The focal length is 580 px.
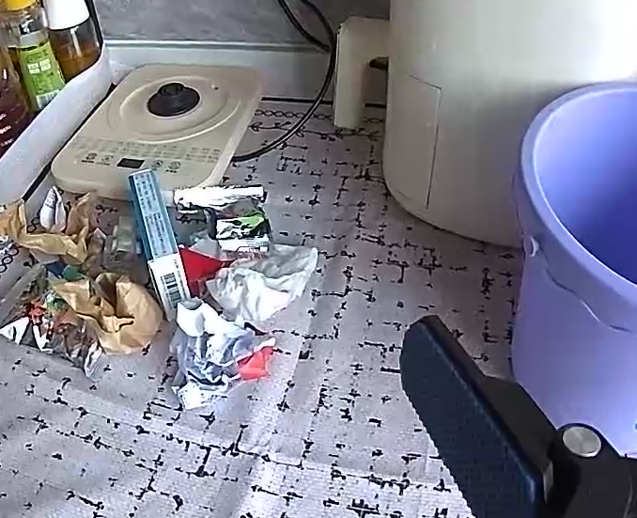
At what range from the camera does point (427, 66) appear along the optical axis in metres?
0.382

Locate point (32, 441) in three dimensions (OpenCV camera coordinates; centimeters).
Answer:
(-18.2, 13.0, 34.2)

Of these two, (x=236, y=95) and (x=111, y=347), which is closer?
(x=111, y=347)

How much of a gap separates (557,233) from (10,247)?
0.441 m

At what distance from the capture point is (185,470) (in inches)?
13.35

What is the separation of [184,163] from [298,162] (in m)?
0.111

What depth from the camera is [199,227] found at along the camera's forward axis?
44.7 cm

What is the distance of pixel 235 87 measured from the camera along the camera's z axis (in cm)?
59.7

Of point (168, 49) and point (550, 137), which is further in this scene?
point (168, 49)

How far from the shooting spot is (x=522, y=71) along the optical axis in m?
0.347

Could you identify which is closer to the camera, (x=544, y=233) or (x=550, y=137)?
(x=544, y=233)

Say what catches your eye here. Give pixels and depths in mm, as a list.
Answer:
- crumpled white wrapper [219,353]: 352 mm
- blue-white carton [158,238]: 392 mm

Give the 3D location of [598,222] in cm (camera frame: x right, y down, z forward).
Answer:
(20.5, -1.7, 38.5)

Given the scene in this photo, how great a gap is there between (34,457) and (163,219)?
19.2 cm

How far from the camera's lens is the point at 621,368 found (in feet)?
0.851

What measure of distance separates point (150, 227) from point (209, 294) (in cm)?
6.3

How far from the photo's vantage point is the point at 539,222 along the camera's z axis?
0.258m

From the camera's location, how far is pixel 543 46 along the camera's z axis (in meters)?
0.331
